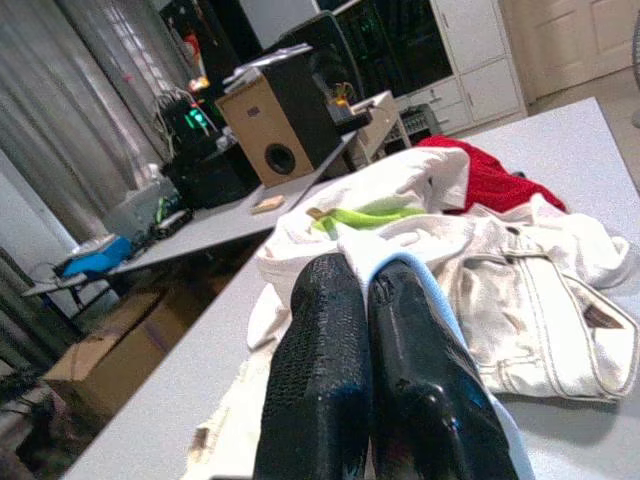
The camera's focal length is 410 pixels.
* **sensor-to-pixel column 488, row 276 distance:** 0.40 m.
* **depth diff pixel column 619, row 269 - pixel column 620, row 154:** -0.20 m.
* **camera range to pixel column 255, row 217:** 1.16 m.
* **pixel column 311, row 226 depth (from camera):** 0.48 m.
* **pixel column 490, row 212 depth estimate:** 0.56 m.
